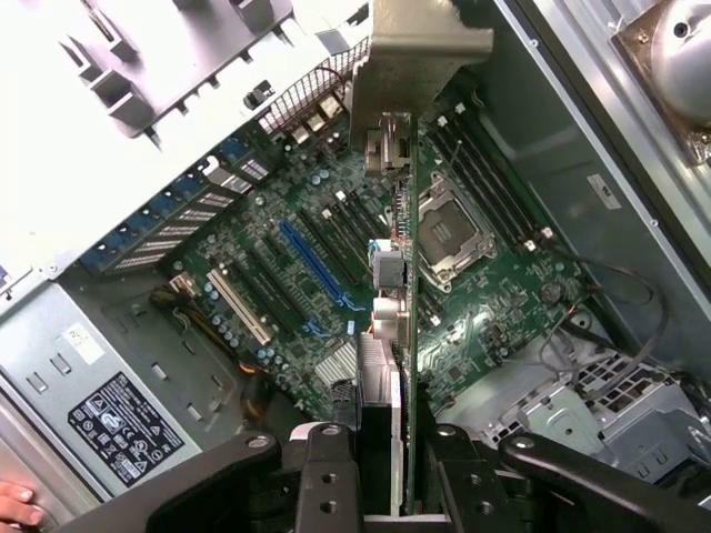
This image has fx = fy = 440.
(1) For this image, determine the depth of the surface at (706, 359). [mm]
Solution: It's about 338 mm away.
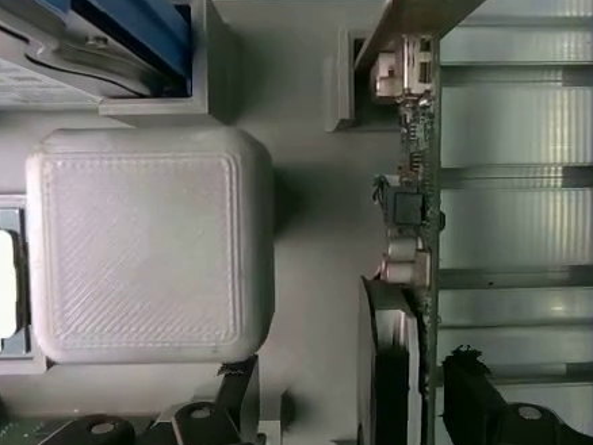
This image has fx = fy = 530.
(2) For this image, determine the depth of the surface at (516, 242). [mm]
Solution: It's about 205 mm away.
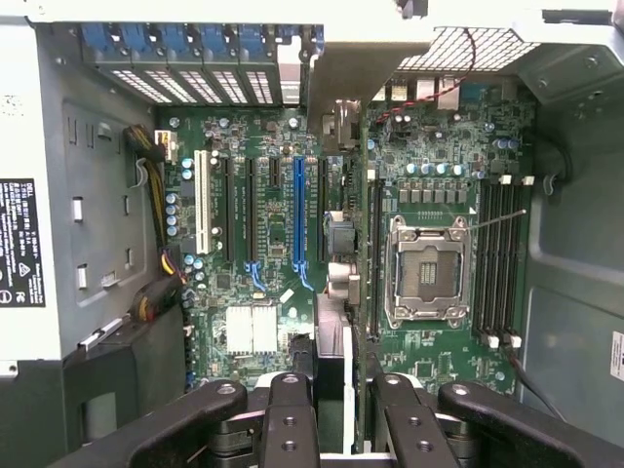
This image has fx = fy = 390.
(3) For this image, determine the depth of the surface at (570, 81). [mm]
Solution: It's about 245 mm away.
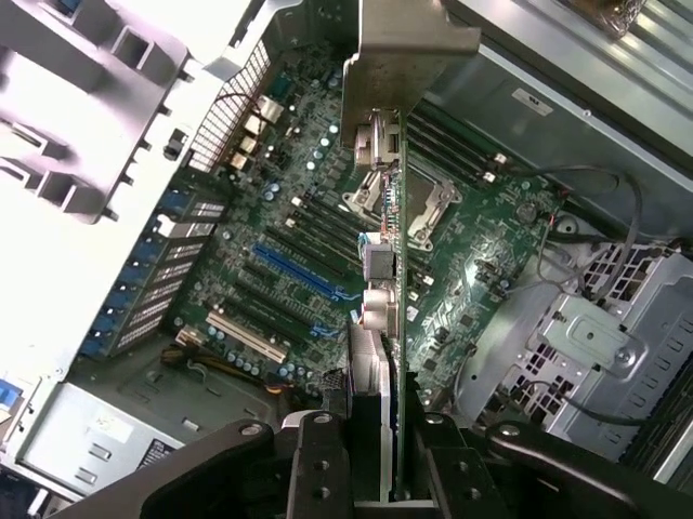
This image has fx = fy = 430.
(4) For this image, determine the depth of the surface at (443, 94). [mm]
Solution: It's about 389 mm away.
